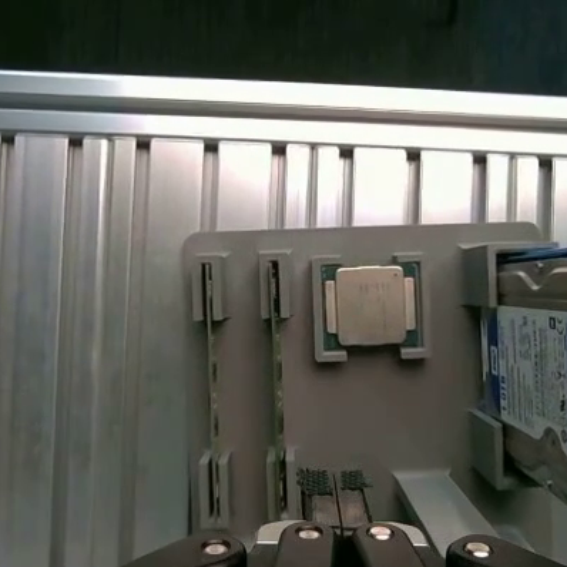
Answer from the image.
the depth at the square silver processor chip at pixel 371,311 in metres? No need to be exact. 0.31
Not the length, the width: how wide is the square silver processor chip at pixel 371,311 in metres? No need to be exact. 0.04
